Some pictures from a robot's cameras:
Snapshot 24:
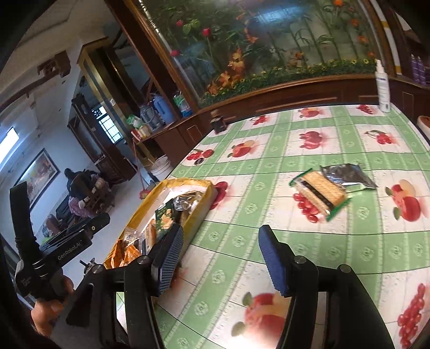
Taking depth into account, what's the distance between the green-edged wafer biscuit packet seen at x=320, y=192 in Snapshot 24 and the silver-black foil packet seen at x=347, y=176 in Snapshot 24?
Roughly 5.8 centimetres in a straight line.
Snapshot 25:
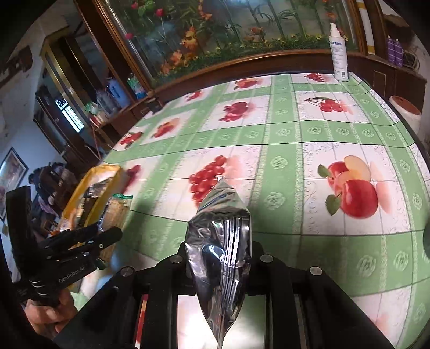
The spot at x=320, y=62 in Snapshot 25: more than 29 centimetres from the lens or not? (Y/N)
Y
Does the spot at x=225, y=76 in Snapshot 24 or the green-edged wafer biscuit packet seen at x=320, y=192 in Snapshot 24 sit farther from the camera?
The spot at x=225, y=76 in Snapshot 24 lies farther out.
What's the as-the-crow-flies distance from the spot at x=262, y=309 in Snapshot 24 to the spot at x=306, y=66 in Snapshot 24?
Straight line: 134.7 centimetres.
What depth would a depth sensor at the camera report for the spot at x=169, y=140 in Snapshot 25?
36.1 centimetres.
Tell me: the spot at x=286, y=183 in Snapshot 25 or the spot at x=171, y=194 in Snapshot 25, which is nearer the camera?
The spot at x=286, y=183 in Snapshot 25 is closer.
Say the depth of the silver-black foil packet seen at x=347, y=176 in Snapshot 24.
21.1 centimetres, roughly.
